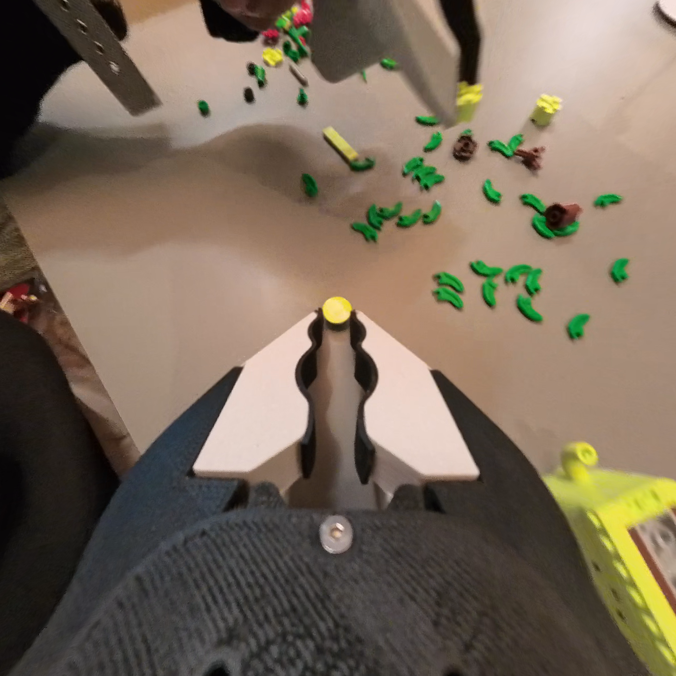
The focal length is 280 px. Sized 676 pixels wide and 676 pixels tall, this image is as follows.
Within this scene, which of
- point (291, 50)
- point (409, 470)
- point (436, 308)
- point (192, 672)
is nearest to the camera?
point (192, 672)

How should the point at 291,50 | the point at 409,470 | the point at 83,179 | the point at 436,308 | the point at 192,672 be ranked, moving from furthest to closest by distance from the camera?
the point at 291,50 → the point at 83,179 → the point at 436,308 → the point at 409,470 → the point at 192,672

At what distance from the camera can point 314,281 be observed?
16.9 centimetres

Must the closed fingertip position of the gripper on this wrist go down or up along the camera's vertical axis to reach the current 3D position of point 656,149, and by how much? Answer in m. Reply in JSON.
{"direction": "up", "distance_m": 0.122}

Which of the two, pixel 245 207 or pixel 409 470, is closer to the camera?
pixel 409 470

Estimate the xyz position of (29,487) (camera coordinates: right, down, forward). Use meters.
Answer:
(-0.115, 0.056, 0.106)

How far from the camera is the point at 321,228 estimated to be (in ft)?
0.59

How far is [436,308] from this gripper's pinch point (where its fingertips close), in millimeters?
59

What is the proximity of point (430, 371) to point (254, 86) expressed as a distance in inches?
10.02

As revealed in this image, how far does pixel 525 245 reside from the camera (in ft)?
0.59

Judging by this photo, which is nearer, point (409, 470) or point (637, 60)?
point (409, 470)

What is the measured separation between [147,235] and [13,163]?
0.11 metres

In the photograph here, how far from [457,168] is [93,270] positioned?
24.1 centimetres

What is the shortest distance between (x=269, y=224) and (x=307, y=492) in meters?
0.15

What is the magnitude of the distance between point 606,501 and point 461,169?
200 millimetres

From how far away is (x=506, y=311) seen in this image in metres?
0.17

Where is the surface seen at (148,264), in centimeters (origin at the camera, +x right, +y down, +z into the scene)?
(-11.3, -4.4, 16.9)

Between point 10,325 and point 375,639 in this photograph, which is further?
point 10,325

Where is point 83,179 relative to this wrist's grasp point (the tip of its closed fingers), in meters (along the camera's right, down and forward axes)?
(-0.167, -0.089, 0.033)

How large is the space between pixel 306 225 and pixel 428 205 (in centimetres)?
8.2

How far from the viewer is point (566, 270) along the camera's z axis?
17.4cm

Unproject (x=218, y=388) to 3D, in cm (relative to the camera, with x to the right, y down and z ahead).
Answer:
(-3.6, 1.5, 8.6)

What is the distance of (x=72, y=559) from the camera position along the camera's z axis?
0.341ft

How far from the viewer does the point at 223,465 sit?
6.5 centimetres

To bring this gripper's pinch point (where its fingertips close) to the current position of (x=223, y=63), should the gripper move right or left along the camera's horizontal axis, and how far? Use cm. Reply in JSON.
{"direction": "left", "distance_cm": 9.0}

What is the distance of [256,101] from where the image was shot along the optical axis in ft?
0.69

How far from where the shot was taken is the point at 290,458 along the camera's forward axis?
0.224 feet
